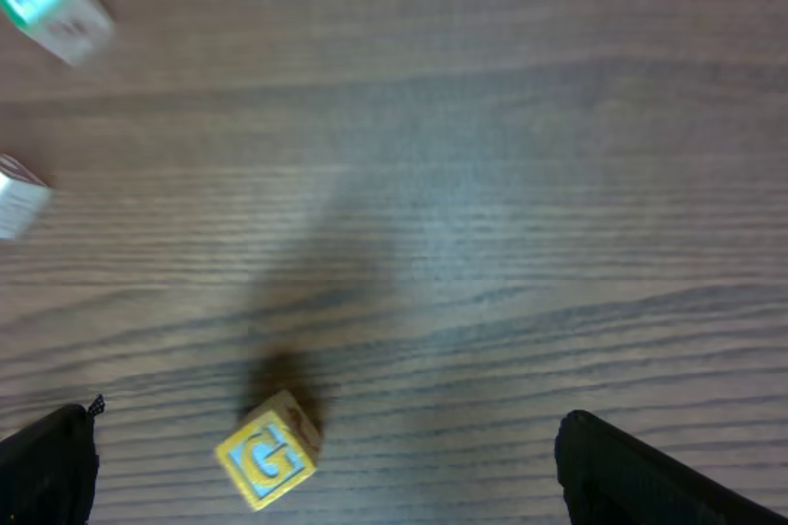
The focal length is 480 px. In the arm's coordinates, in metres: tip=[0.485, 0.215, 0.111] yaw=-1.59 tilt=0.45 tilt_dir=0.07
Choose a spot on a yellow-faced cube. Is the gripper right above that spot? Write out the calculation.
Yellow-faced cube: at (269, 454)
Spot straight below the gripper: (349, 343)
Offset right in the image ≈ -0.030 m
Offset up in the image ≈ -0.039 m
Image right, in the arm's axes = (cos(yaw), sin(yaw)) = (cos(-1.59), sin(-1.59)) = (-0.019, -1.000)
Image up, in the arm's axes = (-sin(yaw), cos(yaw)) = (1.000, -0.019)
Move = offset right × image right + offset up × image up = -0.030 × (-0.019, -1.000) + (-0.039) × (1.000, -0.019) = (-0.038, 0.031) m
New position = tip + move = (0.485, 0.215) + (-0.038, 0.031) = (0.447, 0.246) m
Length of the move = √((-0.038)² + 0.031²) = 0.049 m
Lined up (within 0.02 m)? 0.049 ≥ 0.02, so no
